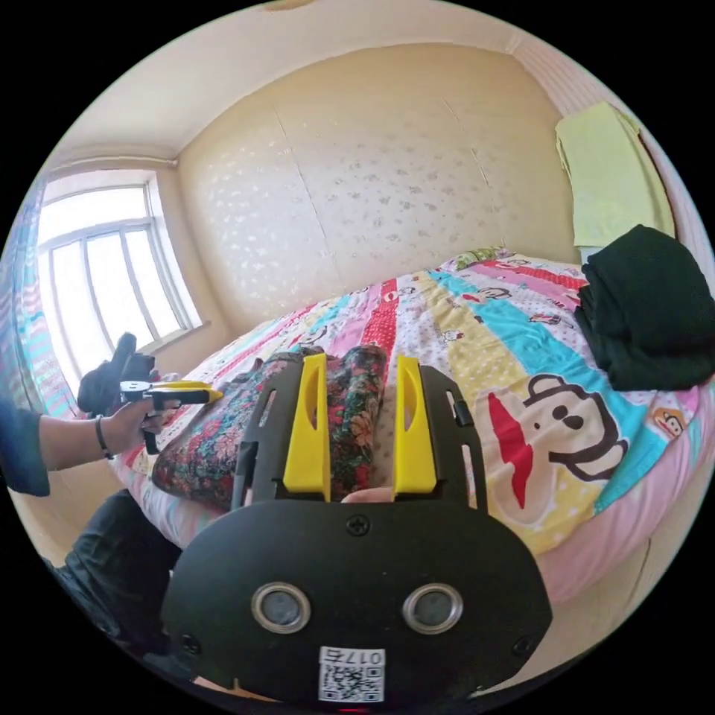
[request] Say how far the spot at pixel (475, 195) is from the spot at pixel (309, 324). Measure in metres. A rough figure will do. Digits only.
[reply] 1.62
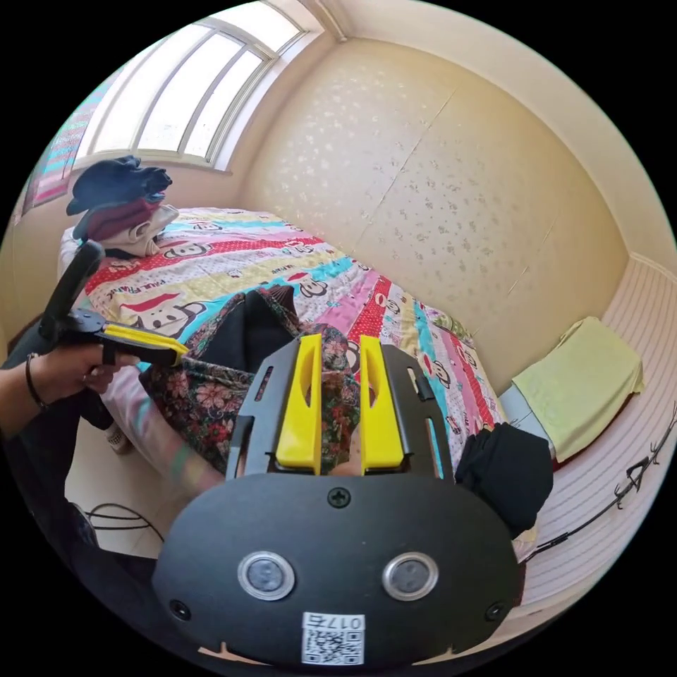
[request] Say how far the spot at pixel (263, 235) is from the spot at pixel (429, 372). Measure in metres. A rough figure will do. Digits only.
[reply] 1.22
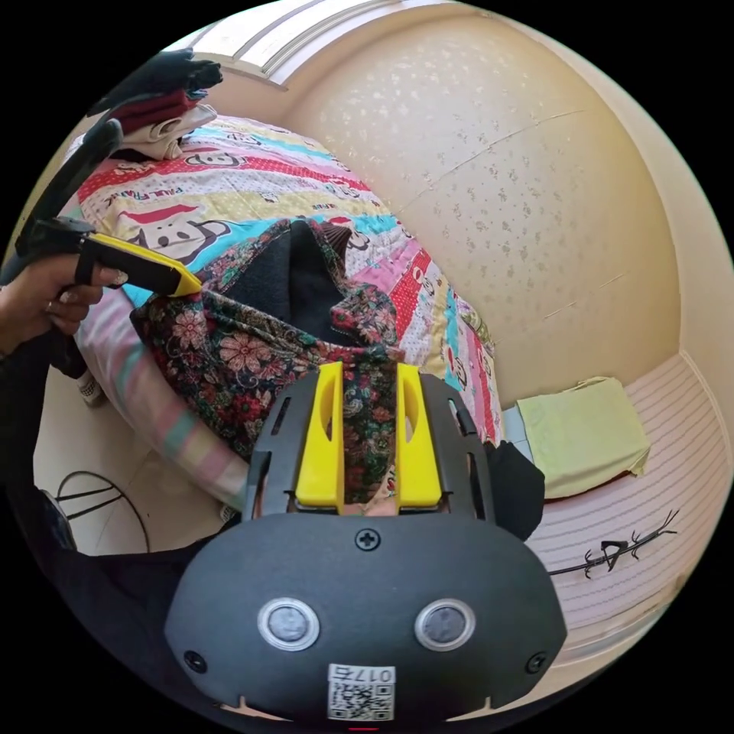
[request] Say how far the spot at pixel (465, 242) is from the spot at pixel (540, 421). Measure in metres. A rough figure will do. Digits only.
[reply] 1.81
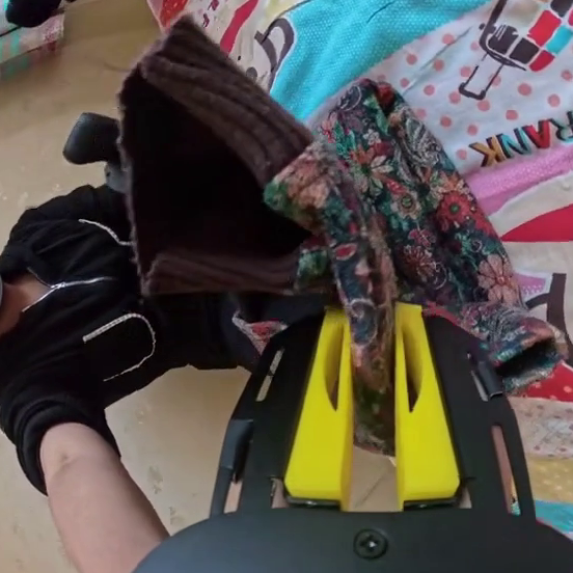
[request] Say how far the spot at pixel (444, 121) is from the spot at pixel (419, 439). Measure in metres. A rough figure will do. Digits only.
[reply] 0.23
